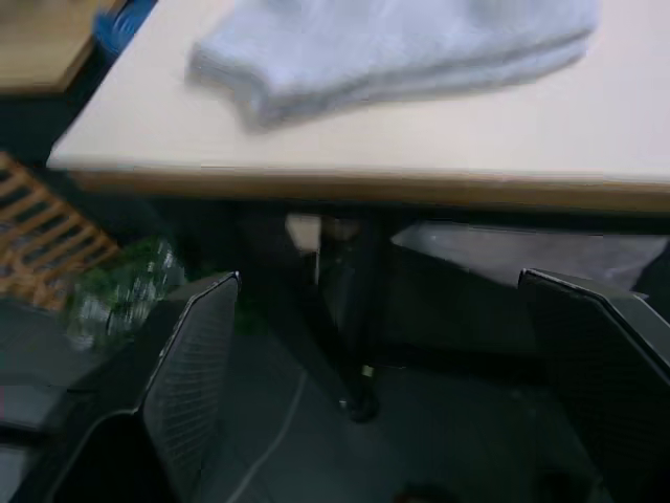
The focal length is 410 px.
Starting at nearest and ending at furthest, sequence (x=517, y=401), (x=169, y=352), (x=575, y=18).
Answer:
(x=169, y=352), (x=575, y=18), (x=517, y=401)

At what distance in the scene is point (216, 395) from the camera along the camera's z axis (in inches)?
3.36

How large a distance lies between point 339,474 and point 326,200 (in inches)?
29.97

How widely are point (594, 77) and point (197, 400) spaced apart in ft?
0.67

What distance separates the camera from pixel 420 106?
0.20 m

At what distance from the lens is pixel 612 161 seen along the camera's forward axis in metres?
0.16

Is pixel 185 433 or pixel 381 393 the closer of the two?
pixel 185 433

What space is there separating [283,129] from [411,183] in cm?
7.5

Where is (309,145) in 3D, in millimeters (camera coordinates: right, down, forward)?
(-12, -53, 208)

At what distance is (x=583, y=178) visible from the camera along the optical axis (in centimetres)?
16.7

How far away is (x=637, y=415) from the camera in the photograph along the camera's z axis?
0.207ft

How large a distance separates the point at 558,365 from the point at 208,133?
20.6cm

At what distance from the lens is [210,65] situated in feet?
0.78

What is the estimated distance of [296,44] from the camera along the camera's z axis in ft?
0.69

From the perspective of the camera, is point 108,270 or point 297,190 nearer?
point 297,190

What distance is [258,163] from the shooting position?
21.2 centimetres

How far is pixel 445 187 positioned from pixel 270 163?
0.09 m

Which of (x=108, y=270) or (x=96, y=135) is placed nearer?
(x=96, y=135)

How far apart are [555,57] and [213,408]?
197 millimetres

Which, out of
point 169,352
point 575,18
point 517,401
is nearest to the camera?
point 169,352

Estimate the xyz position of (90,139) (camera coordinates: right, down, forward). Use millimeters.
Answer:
(-148, -68, 250)

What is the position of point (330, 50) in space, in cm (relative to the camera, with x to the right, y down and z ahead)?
(-0.1, -10.0, 20.4)

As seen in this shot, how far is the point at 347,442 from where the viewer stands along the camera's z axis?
849mm
